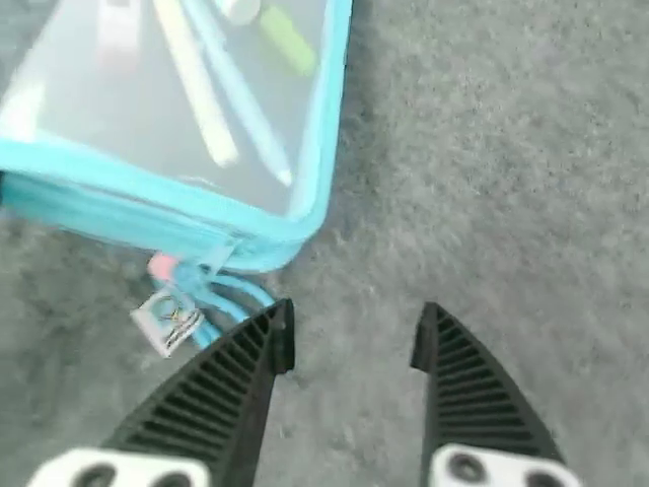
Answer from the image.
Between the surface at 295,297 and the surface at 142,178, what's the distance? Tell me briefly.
Roughly 121 mm in a straight line.
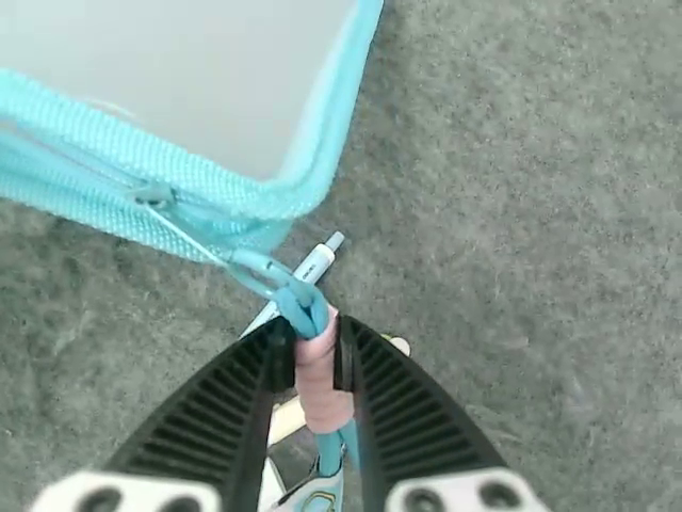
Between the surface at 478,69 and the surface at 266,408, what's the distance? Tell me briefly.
Roughly 216 mm in a straight line.
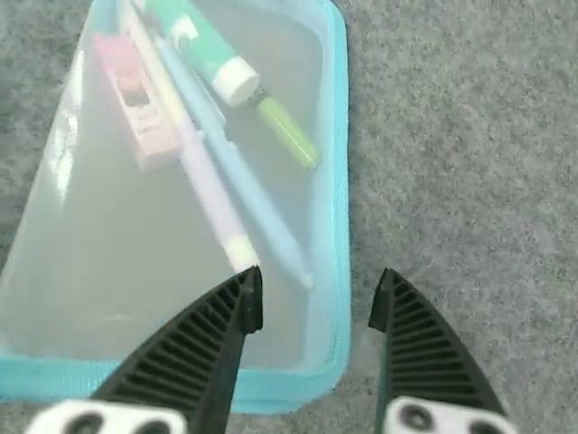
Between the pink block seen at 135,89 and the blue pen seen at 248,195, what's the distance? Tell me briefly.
Roughly 75 mm in a straight line.
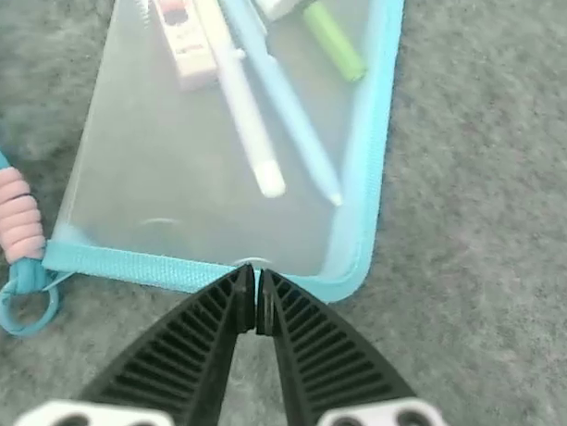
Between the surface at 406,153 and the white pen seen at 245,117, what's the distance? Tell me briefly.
Roughly 79 mm in a straight line.
